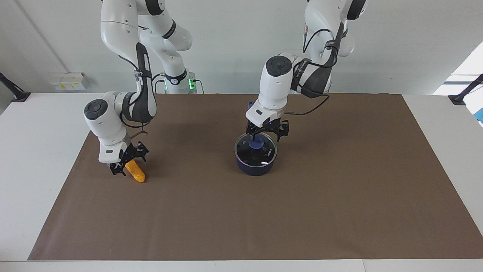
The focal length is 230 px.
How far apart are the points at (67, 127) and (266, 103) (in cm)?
98.8
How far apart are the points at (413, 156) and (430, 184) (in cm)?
13.1
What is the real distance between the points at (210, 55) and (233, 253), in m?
1.436
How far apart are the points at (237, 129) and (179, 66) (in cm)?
48.8
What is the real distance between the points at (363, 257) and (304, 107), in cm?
70.0
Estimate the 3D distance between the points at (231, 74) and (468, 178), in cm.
158.1
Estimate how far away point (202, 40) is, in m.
1.682
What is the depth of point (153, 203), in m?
0.887
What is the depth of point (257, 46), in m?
1.735
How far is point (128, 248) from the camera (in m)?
0.792
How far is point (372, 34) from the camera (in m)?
1.672
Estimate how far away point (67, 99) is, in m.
1.201
